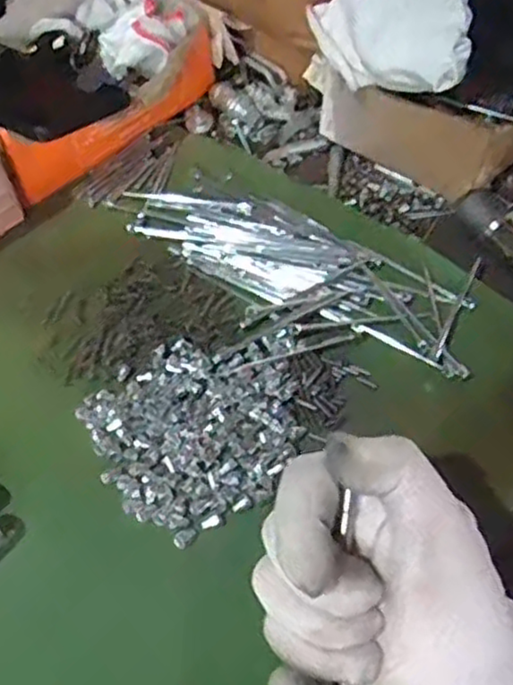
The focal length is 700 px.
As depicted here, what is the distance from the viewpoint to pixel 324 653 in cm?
26.8

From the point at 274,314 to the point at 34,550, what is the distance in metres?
0.18

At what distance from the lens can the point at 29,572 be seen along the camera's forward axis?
0.38 m

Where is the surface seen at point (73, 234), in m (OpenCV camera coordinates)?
(-0.120, -0.071, 0.458)

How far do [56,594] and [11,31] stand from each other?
1.370 feet

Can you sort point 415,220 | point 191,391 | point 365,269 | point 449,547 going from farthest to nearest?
point 415,220 > point 365,269 > point 191,391 > point 449,547

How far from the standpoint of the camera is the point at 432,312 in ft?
1.36

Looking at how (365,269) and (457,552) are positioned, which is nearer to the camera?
(457,552)

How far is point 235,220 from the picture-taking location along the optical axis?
462 mm

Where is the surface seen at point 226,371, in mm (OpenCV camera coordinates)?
(-17, 16, 392)

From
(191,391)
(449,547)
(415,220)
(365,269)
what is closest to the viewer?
(449,547)

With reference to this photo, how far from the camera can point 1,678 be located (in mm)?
352

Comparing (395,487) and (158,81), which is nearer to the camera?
(395,487)

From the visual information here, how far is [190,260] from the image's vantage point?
17.46 inches

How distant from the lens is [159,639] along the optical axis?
38.4cm

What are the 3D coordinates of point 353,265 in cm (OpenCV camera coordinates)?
(6.0, -4.8, 43.2)

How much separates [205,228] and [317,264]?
0.259 ft

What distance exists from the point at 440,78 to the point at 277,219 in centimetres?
13.2

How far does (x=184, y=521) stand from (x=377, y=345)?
0.490 ft

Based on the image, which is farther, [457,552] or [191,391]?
[191,391]

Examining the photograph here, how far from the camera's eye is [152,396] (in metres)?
0.38

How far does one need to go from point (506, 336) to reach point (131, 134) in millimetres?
285

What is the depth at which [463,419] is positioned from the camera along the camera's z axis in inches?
15.49
